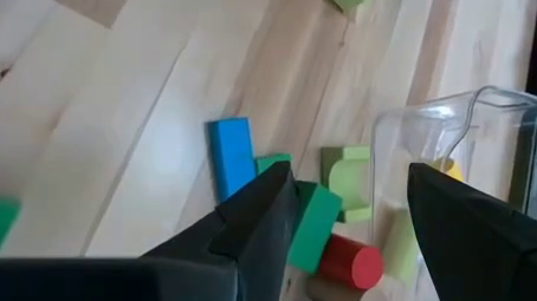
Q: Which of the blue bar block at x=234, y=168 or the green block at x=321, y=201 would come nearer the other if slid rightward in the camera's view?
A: the blue bar block
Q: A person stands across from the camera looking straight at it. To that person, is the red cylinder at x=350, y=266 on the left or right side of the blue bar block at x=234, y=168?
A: left
